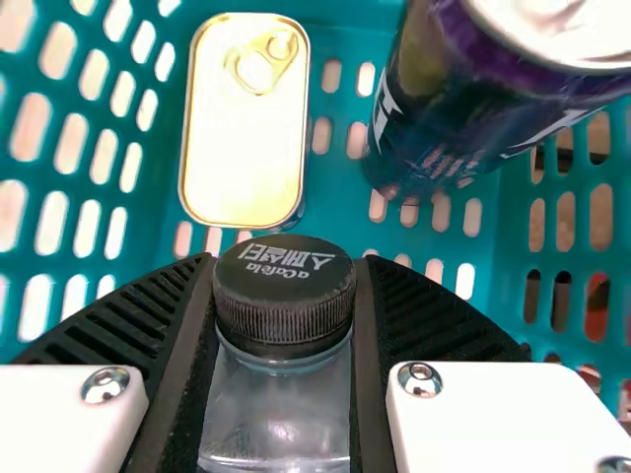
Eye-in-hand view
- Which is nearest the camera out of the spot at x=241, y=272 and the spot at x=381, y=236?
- the spot at x=241, y=272
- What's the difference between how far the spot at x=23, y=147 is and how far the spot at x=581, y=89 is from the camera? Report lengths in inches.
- 2.6 in
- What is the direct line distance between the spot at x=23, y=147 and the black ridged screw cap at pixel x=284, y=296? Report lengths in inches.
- 4.6 in
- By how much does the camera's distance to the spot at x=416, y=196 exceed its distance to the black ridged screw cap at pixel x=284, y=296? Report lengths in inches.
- 3.7 in
